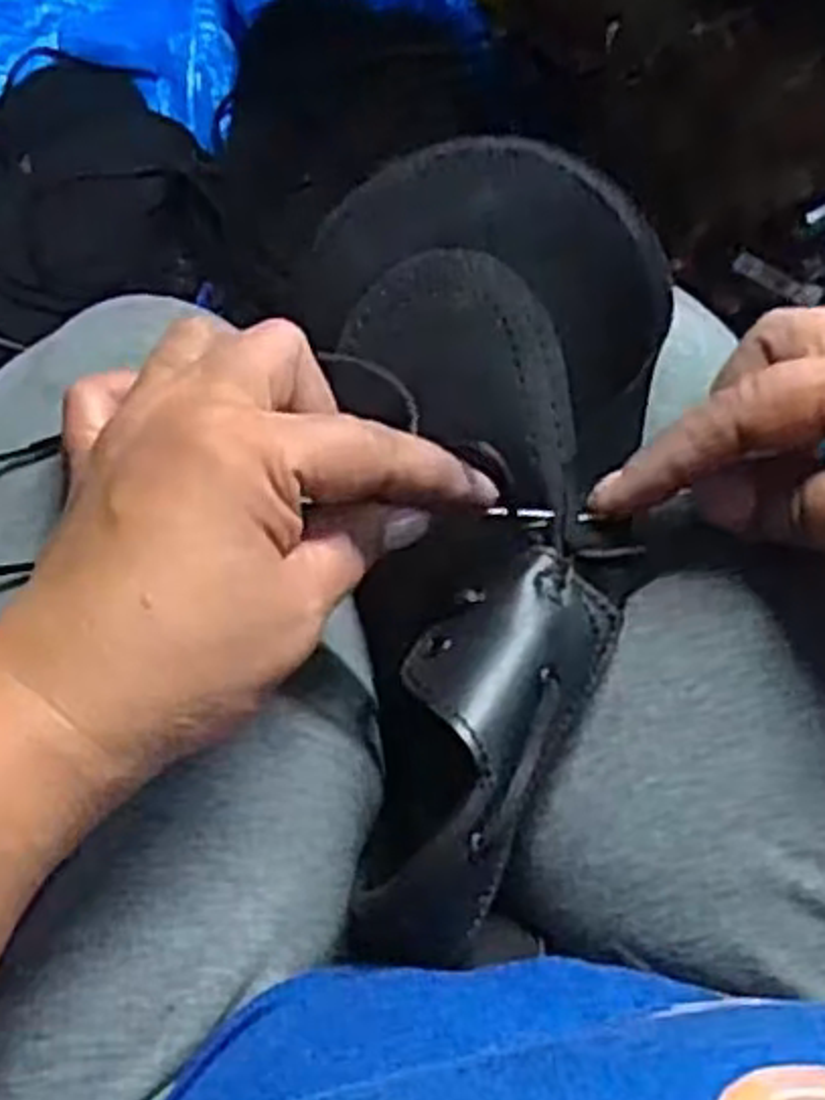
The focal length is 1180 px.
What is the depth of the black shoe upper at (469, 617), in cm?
31.6
